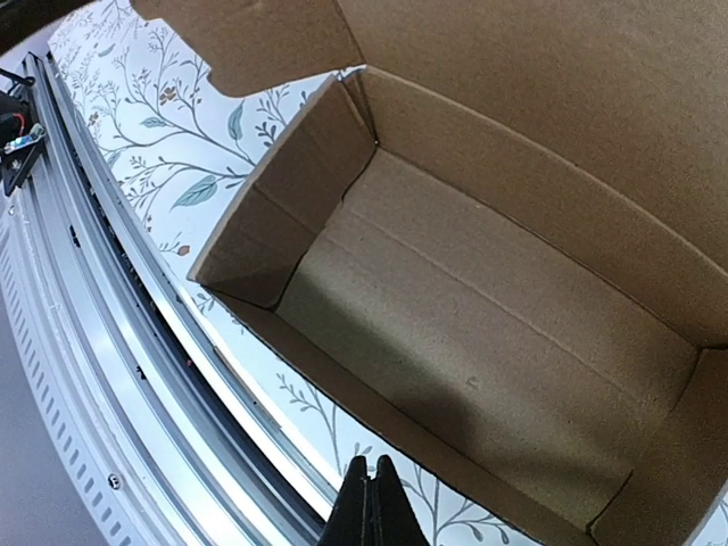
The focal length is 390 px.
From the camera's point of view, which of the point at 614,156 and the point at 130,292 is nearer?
the point at 614,156

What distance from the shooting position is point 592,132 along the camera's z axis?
0.268 ft

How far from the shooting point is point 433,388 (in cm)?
14.4

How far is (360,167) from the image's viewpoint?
166mm

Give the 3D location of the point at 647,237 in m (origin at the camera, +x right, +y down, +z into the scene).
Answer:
(0.085, -0.010, 0.096)

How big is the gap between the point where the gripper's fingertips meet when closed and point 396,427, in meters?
0.036

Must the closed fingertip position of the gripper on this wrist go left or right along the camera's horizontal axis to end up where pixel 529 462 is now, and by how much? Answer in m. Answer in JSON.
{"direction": "right", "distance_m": 0.062}

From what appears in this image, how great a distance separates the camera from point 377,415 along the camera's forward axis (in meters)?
0.128

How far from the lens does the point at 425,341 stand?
14.8 cm

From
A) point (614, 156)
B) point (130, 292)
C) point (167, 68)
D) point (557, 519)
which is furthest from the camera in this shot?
point (167, 68)

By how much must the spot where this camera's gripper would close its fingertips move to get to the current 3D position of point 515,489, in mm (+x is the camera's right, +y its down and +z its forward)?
(57, 32, 33)

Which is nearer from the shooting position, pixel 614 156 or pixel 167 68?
pixel 614 156

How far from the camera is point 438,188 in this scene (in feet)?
0.518

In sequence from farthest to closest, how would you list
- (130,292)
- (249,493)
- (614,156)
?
(130,292)
(249,493)
(614,156)

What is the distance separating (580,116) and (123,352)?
0.238 meters

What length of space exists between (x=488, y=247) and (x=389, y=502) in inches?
4.16

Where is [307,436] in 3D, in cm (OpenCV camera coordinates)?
(-2.5, 7.1, 15.5)

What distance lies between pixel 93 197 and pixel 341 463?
0.786ft

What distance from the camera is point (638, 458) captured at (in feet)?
0.373

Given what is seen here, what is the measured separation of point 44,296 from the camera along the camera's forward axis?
0.222 meters

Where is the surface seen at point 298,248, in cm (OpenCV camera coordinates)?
(-2.8, -0.9, 16.2)

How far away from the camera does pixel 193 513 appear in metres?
0.160

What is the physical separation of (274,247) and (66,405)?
198 millimetres

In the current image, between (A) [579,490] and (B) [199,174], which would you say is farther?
(B) [199,174]

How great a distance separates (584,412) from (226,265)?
146 millimetres

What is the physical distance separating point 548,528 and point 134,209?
0.265 m

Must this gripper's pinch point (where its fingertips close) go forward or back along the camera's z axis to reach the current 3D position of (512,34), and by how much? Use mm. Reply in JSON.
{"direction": "back", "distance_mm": 20}
